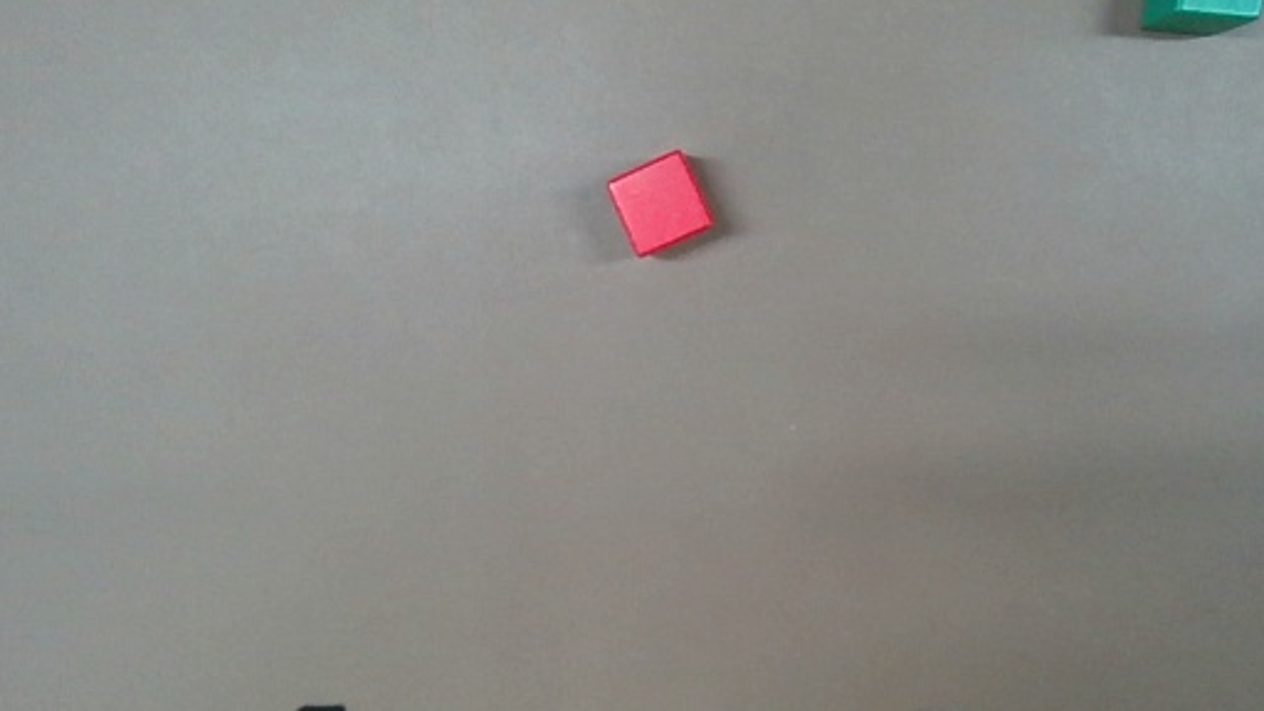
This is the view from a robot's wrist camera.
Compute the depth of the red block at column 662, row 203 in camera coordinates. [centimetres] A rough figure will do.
57 centimetres
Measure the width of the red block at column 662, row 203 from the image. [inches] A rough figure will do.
2 inches
